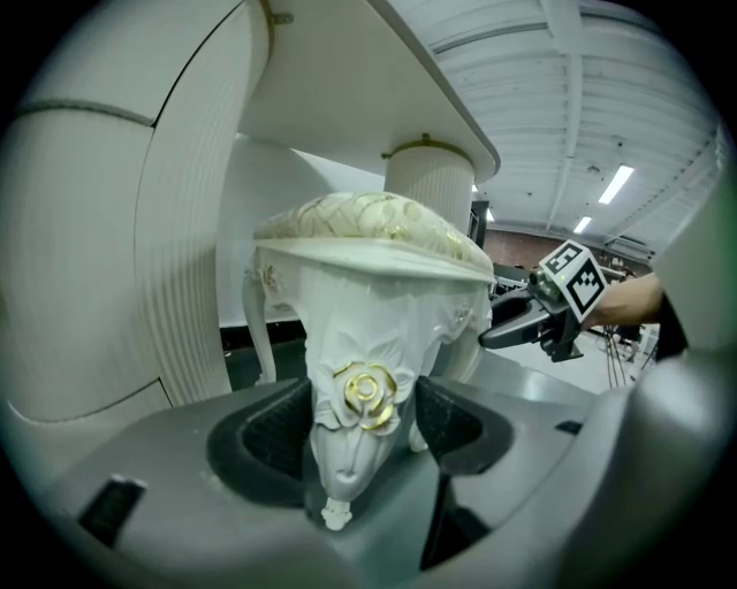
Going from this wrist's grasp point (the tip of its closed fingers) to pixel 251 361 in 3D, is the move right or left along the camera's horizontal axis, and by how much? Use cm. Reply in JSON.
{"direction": "left", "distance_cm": 39.4}

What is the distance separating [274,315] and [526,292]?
730 millimetres

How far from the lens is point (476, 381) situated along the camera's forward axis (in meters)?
0.560

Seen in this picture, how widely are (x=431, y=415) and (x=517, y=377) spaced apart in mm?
859

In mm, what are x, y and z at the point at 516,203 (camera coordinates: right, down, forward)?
(3841, -2325, 3366)

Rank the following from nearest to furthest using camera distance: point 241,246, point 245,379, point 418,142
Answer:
point 418,142 < point 245,379 < point 241,246

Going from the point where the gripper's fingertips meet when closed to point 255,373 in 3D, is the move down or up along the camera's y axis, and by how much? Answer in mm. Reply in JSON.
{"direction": "down", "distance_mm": 195}

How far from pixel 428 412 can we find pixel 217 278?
645 mm

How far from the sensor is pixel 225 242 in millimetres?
443

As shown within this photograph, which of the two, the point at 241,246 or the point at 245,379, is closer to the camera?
the point at 245,379

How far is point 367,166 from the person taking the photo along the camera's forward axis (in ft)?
1.879

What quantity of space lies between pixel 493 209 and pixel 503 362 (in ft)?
18.226

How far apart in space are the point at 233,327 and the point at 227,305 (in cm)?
7.9

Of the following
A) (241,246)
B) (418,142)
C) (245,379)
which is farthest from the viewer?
(241,246)

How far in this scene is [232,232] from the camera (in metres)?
0.449

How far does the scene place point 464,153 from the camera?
362mm

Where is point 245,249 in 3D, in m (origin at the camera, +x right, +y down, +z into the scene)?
(-0.397, -0.144, 0.492)

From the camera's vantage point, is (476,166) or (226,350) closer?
(476,166)

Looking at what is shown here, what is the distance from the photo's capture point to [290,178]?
1.701ft

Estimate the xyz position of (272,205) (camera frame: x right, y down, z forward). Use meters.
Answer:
(-0.320, -0.296, 0.508)

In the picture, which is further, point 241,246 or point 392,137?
point 241,246

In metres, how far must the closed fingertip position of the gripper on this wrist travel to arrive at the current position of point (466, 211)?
0.502

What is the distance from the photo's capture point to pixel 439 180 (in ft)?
1.229

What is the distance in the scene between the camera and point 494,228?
4874 millimetres

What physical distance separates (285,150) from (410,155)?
429 mm

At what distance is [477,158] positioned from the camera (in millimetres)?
371

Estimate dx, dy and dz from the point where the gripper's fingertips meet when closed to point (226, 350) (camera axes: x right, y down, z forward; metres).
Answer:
(-0.509, 0.151, 0.392)
